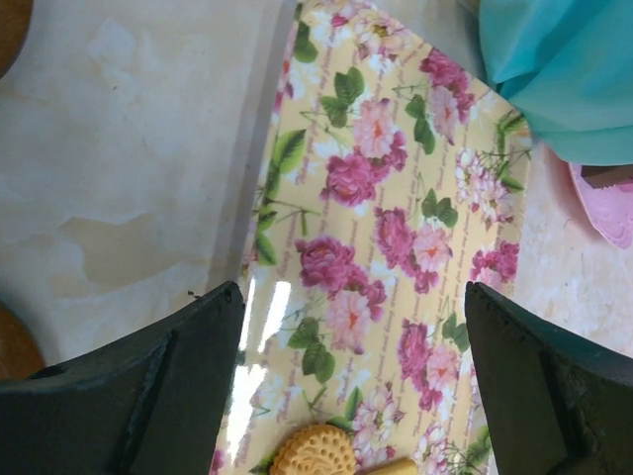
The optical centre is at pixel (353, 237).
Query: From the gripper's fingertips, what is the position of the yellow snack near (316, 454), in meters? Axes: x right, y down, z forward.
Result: (-0.018, 0.087, 0.058)
